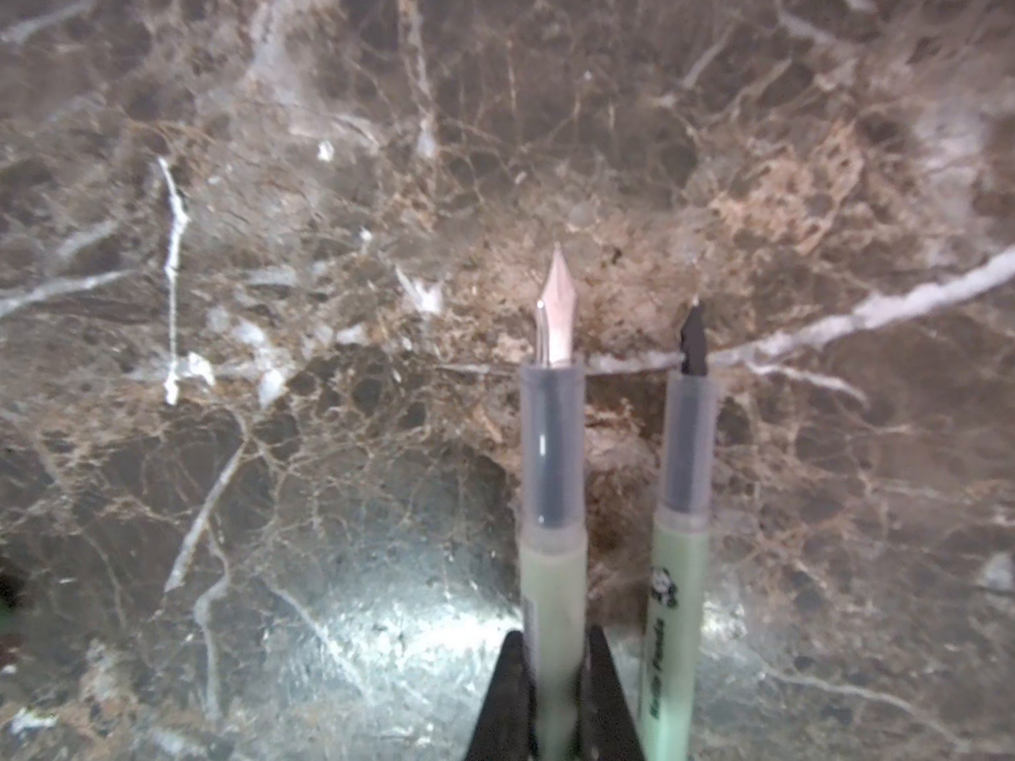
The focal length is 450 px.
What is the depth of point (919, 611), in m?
0.10
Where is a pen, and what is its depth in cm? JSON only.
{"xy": [679, 551], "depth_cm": 9.4}
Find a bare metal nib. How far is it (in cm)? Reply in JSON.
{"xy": [558, 281], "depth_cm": 9.8}
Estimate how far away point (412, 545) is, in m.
0.11
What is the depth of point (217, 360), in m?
0.11
